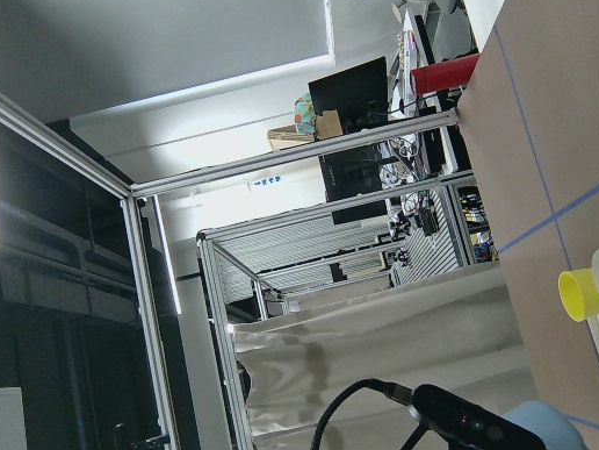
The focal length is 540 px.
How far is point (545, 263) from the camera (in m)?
1.095
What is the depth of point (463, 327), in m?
1.953
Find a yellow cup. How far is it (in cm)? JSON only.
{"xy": [583, 302], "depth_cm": 76.0}
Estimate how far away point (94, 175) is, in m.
1.251
